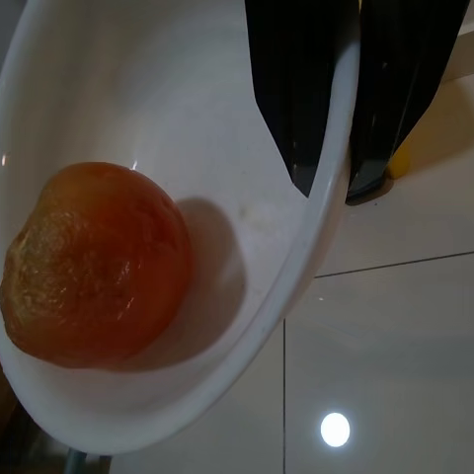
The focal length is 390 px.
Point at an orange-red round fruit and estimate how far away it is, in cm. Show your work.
Location: (96, 261)
Endpoints: (22, 228), (174, 316)
Apparent size = √((174 − 22)² + (316 − 228)²) = 176 px
True size ≈ 5.1 cm
Distance = focal length × true size ÷ apparent size = 390 × 5.1 ÷ 176 = 11.3 cm
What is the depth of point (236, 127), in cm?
13.7
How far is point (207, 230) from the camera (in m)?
0.137
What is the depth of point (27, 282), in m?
0.109
